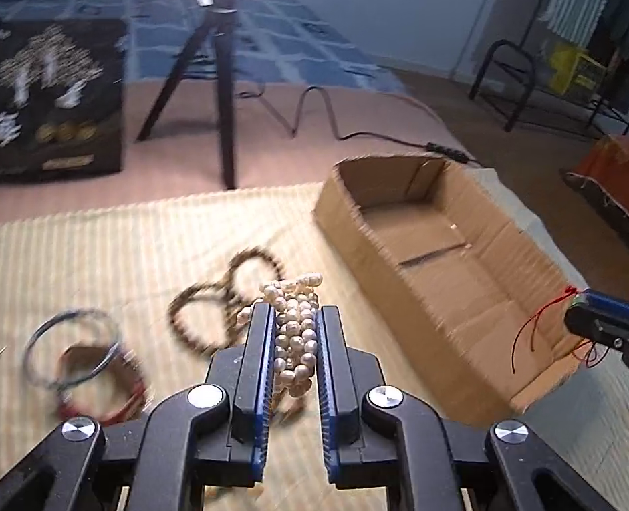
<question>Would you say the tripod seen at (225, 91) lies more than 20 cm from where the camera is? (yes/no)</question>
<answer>yes</answer>
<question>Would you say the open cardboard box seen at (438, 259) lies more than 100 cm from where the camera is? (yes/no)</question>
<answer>no</answer>
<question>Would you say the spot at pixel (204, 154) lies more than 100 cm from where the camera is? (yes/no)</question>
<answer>no</answer>
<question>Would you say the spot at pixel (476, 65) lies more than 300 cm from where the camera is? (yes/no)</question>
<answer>no</answer>
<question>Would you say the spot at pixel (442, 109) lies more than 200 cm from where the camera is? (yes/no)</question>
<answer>no</answer>
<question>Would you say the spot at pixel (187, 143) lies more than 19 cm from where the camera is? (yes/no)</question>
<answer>yes</answer>
